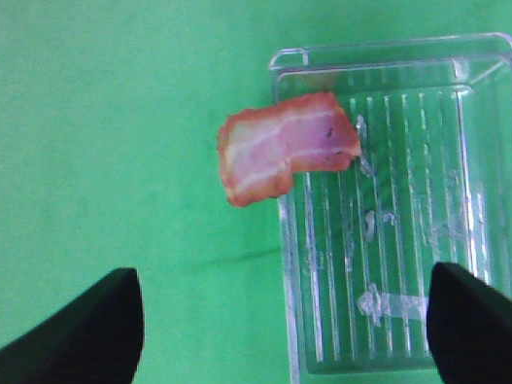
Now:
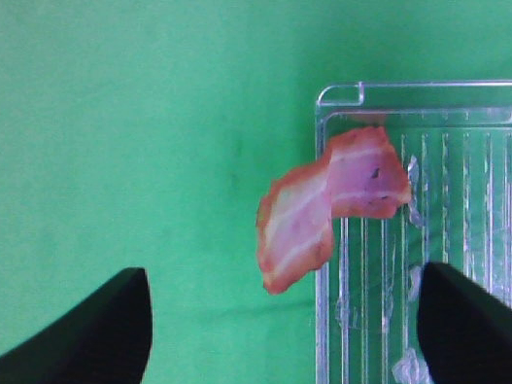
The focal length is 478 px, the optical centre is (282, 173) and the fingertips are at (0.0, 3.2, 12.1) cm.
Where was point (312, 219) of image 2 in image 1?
[268, 154]
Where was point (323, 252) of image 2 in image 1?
[281, 185]
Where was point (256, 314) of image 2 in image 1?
[235, 262]
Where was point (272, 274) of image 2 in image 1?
[234, 190]
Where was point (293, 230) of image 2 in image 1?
[251, 160]
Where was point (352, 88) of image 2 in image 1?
[298, 54]
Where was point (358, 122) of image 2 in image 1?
[310, 89]
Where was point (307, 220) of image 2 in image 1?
[264, 154]
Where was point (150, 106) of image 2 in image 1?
[131, 87]
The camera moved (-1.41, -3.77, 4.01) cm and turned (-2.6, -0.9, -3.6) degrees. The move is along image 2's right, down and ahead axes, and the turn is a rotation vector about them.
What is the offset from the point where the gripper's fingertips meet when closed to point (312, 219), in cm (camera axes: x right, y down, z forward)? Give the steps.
Same point in image 1: (268, 154)
Lens distortion: small
Corrected for the turn = (268, 154) rotated by (2.6, 0.9, 3.6) degrees = (277, 132)
Shift in y = 132 - 219 = -87 px
Pixels from centre = 132 - 173 = -41 px
Depth = (focal length · move down - pixels from centre · move ahead) / shift = (478 · (-3.77) - (-41) · 4.01) / (-87) = (-1802.06 - (-164.41)) / (-87) = -1637.65 / (-87) = 18.8 cm
Right of the camera = (x - centre x) · depth / focal length = (312 - 282) · 18.8 / 478 = 1.2 cm
Down from the camera = (y - centre y) · depth / focal length = (219 - 173) · 18.8 / 478 = 1.8 cm
From the fingertips = (right, down, depth) - fingertips = (1.2, 1.8, 18.8) - (0.0, 3.2, 12.1) = (1.2, -1.4, 6.7) cm
If I closed now, would that point be between the fingertips? no
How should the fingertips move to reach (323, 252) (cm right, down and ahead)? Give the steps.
Same point in image 1: (281, 185)
Lens distortion: small
Corrected for the turn = (281, 185) rotated by (2.6, 0.9, 3.6) degrees = (288, 163)
Shift in y = 163 - 252 = -89 px
Pixels from centre = 163 - 173 = -10 px
Depth = (focal length · move down - pixels from centre · move ahead) / shift = (478 · (-3.77) - (-10) · 4.01) / (-89) = (-1802.06 - (-40.1)) / (-89) = -1761.96 / (-89) = 19.8 cm
Right of the camera = (x - centre x) · depth / focal length = (323 - 282) · 19.8 / 478 = 1.7 cm
Down from the camera = (y - centre y) · depth / focal length = (252 - 173) · 19.8 / 478 = 3.3 cm
From the fingertips = (right, down, depth) - fingertips = (1.7, 3.3, 19.8) - (0.0, 3.2, 12.1) = (1.7, 0.1, 7.7) cm
If I closed now, would that point be between the fingertips? no
